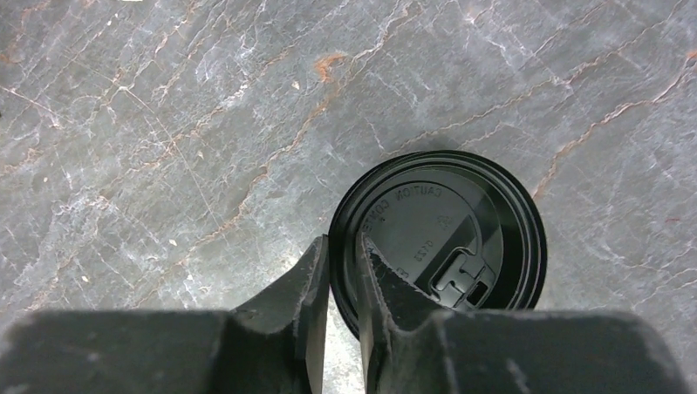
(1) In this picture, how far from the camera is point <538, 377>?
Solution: 3.0 centimeters
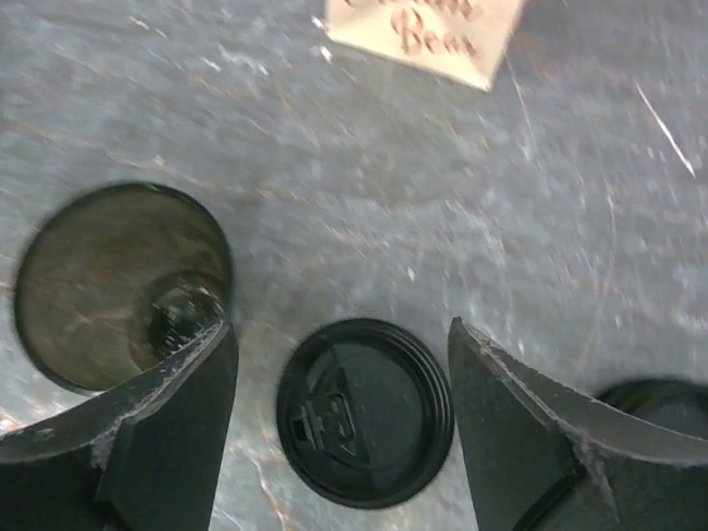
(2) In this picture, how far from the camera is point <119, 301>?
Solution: 29.0 centimeters
